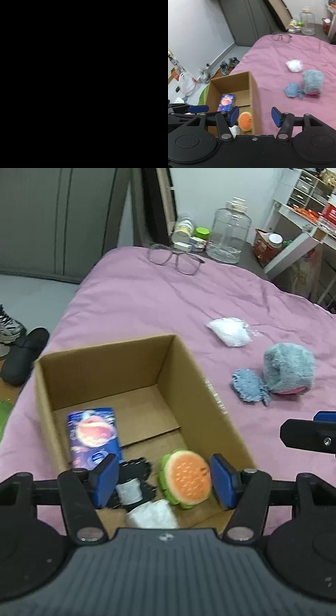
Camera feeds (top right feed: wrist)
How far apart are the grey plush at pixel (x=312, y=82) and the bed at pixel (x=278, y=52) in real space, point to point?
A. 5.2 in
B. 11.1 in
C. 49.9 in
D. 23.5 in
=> B
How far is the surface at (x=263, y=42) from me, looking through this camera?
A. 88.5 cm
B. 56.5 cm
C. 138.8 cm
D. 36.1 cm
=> B
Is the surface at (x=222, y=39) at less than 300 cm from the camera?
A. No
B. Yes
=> B
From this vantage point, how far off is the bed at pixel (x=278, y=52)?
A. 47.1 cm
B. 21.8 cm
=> A
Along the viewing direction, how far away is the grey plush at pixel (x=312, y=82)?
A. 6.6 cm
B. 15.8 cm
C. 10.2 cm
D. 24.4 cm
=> D
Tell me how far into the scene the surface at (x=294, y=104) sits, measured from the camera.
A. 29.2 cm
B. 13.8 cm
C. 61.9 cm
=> A
